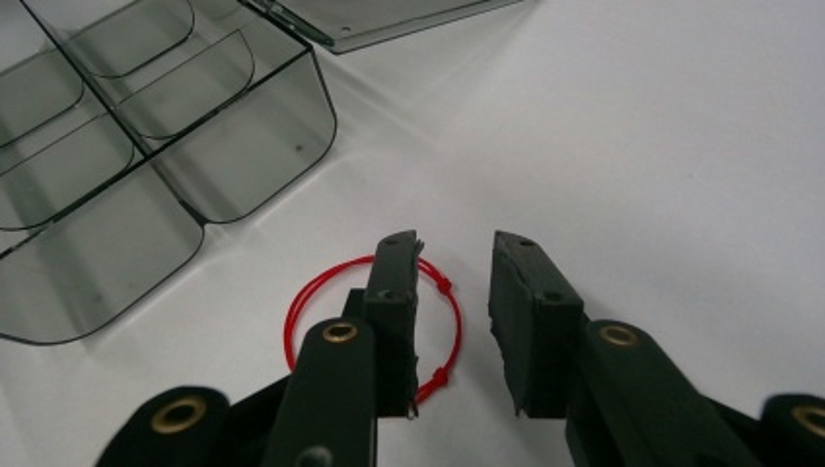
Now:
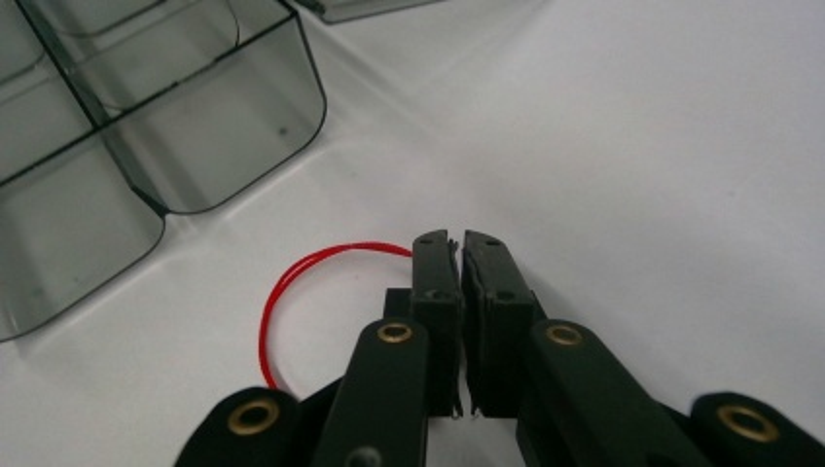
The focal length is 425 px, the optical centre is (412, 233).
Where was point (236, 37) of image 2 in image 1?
[252, 71]
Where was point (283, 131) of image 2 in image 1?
[299, 148]
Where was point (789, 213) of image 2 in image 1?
[741, 187]
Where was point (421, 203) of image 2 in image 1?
[423, 201]
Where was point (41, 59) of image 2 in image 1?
[80, 99]
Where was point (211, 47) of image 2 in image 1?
[232, 82]
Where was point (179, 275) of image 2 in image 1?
[218, 276]
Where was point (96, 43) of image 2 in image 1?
[128, 84]
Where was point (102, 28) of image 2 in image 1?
[130, 69]
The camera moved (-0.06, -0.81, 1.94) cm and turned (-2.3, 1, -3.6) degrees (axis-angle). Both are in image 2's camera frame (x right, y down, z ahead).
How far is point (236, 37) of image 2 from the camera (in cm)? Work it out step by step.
Same point in image 1: (252, 71)
Lens distortion: small
With the camera's turn undone = (252, 71) rotated by (2.3, -1, 3.6) degrees = (252, 40)
Disparity in x = 252 - 236 = 16 px
Pixels from centre = 252 - 412 = -160 px
Depth = (focal length × move right - pixels from centre × move ahead) / disparity = (425 × (-0.06) - (-160) × 1.94) / 16 = (-25.5 - (-310.4)) / 16 = 284.9 / 16 = 17.8 cm
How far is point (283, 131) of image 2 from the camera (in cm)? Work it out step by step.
Same point in image 1: (299, 148)
Lens distortion: small
With the camera's turn undone = (299, 148) rotated by (2.3, -1, 3.6) degrees = (296, 122)
Disparity in x = 296 - 283 = 13 px
Pixels from centre = 296 - 412 = -116 px
Depth = (focal length × move right - pixels from centre × move ahead) / disparity = (425 × (-0.06) - (-116) × 1.94) / 13 = (-25.5 - (-225.04)) / 13 = 199.54 / 13 = 15.3 cm
